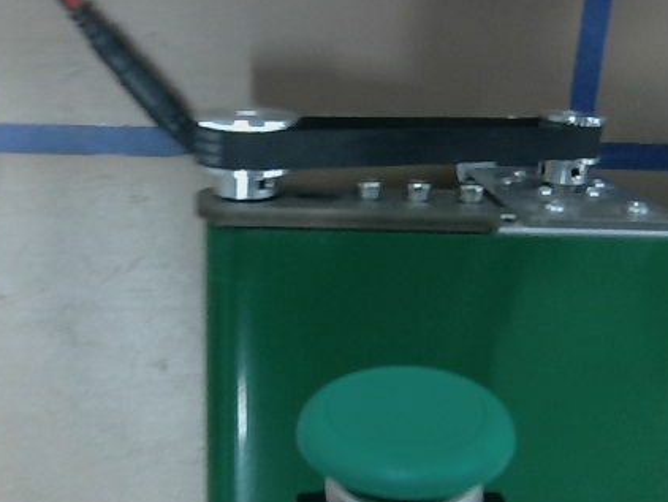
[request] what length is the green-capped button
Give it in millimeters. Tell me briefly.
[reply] Roughly 37 mm at its longest.
